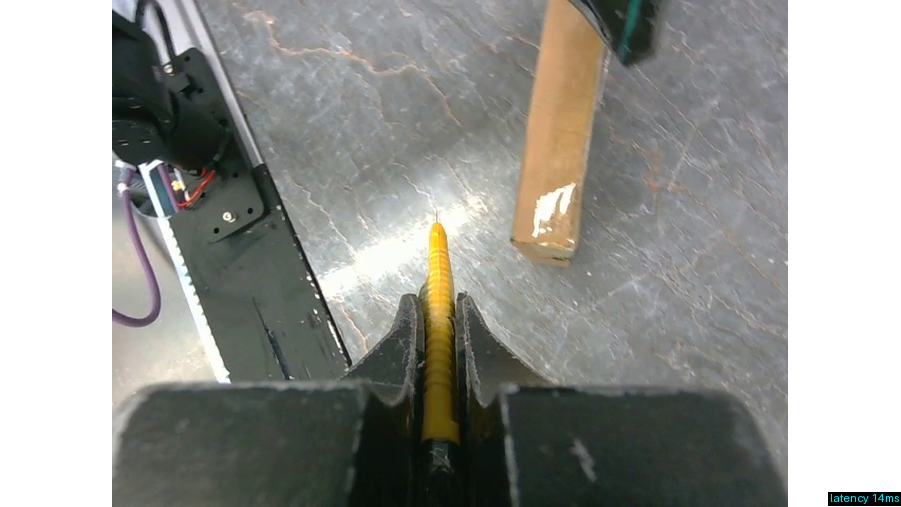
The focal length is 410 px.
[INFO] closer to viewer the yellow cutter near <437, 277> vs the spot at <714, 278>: yellow cutter near <437, 277>
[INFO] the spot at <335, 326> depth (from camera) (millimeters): 376
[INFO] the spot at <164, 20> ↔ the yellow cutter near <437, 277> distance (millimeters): 487
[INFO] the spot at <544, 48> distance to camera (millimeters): 227
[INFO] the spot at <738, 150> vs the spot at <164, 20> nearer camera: spot at <738, 150>
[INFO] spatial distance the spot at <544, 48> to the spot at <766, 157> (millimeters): 219
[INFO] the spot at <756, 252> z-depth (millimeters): 315
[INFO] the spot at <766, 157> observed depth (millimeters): 319
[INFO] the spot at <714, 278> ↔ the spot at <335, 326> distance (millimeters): 319
